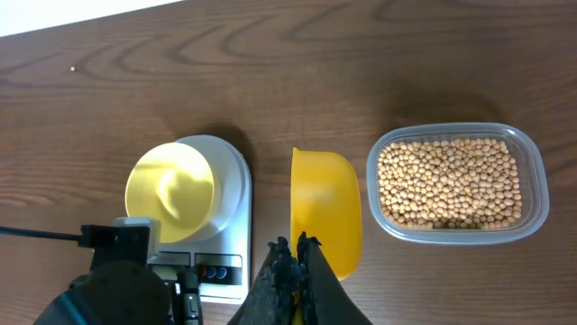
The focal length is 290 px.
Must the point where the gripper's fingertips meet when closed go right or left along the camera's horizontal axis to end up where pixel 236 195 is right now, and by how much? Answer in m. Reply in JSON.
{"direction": "left", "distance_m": 0.063}

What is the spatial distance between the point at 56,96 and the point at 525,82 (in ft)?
2.435

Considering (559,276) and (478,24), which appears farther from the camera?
(478,24)

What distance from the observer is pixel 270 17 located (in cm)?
46.5

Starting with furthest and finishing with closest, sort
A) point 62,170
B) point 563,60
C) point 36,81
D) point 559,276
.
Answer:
point 36,81, point 62,170, point 563,60, point 559,276

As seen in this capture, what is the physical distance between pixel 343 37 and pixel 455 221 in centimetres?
29.2

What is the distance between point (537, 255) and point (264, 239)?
1.038ft

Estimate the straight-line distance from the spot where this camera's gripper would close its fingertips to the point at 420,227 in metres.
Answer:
0.251

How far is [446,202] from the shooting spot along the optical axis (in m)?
0.303

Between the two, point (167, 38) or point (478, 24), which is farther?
point (167, 38)

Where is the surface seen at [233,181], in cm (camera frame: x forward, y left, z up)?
(38.1, 6.8, -2.6)

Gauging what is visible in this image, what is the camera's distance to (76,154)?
494mm

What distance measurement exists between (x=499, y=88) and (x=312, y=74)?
24.2 cm

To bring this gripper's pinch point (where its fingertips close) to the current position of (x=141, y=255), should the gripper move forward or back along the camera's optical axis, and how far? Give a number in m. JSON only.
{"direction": "forward", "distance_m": 0.188}

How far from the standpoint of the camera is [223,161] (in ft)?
1.270

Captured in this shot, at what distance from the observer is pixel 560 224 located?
0.324 m

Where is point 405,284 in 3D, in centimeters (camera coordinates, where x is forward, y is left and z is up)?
(34.4, -14.2, -14.6)

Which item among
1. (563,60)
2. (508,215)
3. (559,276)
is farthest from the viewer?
(563,60)

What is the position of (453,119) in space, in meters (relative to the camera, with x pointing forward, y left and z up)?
(0.372, -0.215, 0.053)

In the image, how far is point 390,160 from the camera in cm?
32.0

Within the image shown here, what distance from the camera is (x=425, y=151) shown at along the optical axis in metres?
0.318

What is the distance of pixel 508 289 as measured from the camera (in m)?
0.321

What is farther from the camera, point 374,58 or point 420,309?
point 374,58

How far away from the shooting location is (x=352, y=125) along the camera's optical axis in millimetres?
399

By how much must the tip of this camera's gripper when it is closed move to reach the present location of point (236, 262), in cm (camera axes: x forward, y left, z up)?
(27.9, 6.3, -9.4)

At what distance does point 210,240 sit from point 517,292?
0.362m
